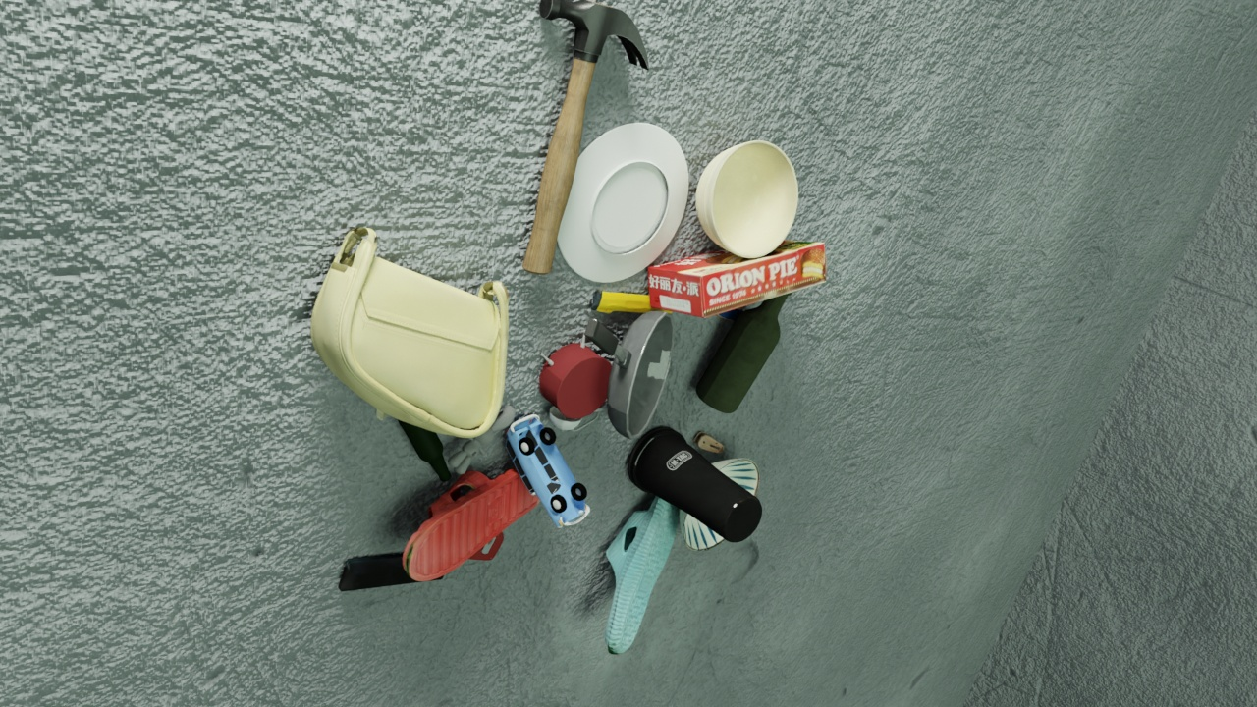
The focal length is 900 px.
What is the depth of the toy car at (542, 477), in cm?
117.8
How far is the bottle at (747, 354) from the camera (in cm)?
134.8
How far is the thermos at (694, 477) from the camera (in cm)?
132.5
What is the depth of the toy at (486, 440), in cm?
113.4
